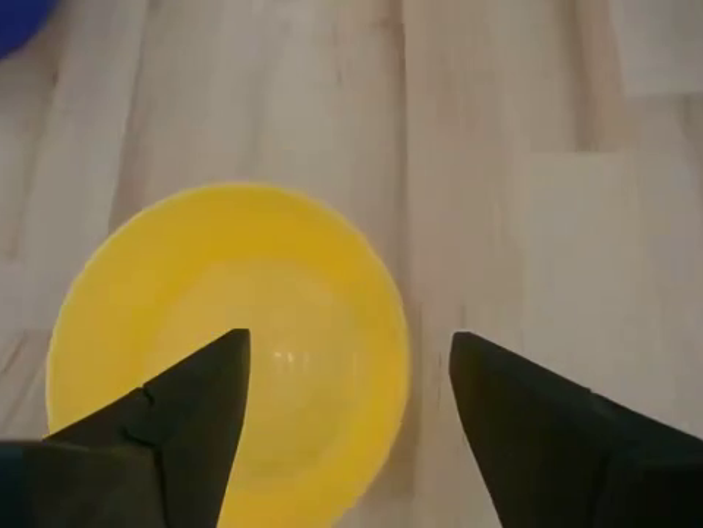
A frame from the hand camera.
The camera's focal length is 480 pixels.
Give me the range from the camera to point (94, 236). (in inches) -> Approx. 8.5 in
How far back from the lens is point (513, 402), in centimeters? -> Approx. 8.2 cm
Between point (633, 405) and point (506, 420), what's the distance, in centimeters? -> Approx. 12.4 cm
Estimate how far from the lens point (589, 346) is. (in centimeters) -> Approx. 18.6 cm
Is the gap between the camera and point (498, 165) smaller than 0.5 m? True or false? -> True
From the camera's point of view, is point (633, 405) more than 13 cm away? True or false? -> True
